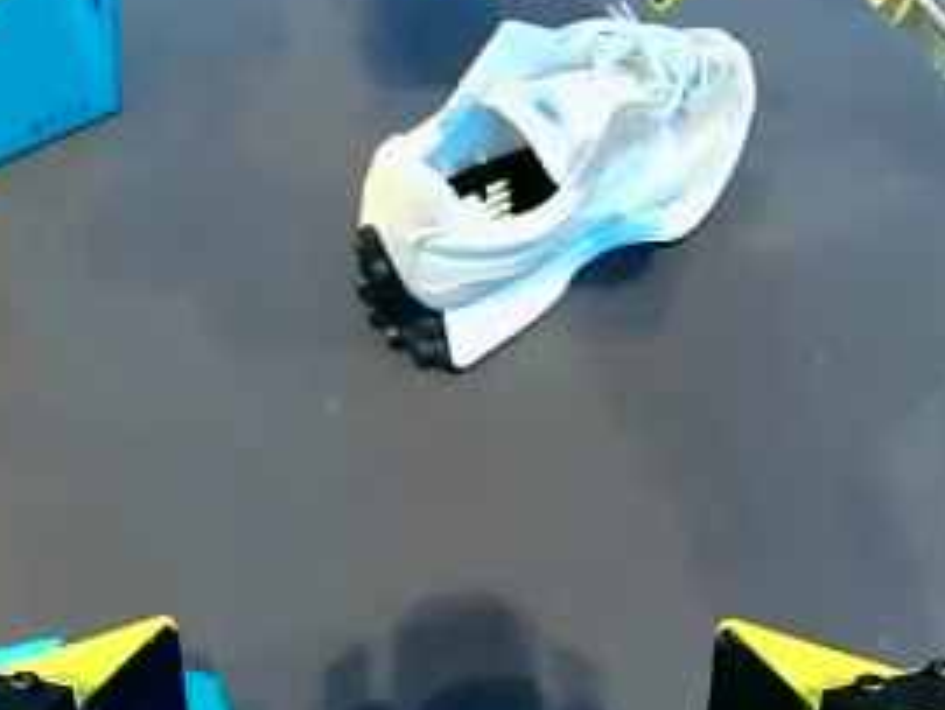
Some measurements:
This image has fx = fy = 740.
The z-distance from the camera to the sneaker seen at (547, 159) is 0.340m.
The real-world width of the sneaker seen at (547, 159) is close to 0.129m.
